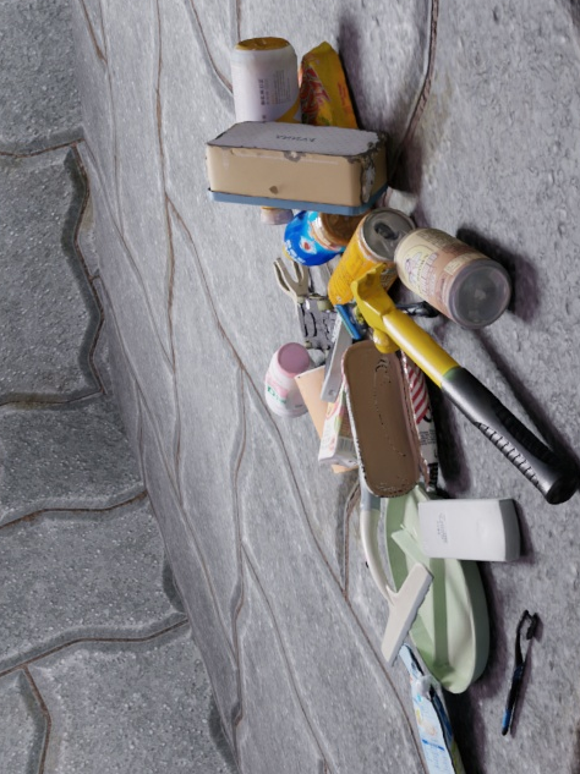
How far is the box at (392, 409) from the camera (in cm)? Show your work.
Edges: (370, 341), (379, 497)
Physical span across the view ≈ 15.6 cm
Span in pixels = √((379 − 370)² + (497 − 341)²) = 156 px
Focal length ≈ 1120 px
Distance = focal length × physical span / span in pixels = 1120 × 15.6 / 156 = 112.0 cm
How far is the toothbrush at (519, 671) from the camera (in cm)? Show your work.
Edges: (532, 612), (501, 734)
Physical span across the view ≈ 11.8 cm
Span in pixels = √((532 − 501)² + (734 − 612)²) = 126 px
Distance = focal length × physical span / span in pixels = 1120 × 11.8 / 126 = 104.9 cm
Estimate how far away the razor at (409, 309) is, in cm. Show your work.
Edges: (340, 318), (439, 315)
Physical span across the view ≈ 9.8 cm
Span in pixels = √((439 − 340)² + (318 − 315)²) = 99 px
Distance = focal length × physical span / span in pixels = 1120 × 9.8 / 99 = 110.9 cm
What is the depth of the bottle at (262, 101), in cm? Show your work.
Edges: (262, 37), (275, 225)
Physical span across the view ≈ 19.7 cm
Span in pixels = √((275 − 262)² + (225 − 37)²) = 188 px
Distance = focal length × physical span / span in pixels = 1120 × 19.7 / 188 = 117.4 cm
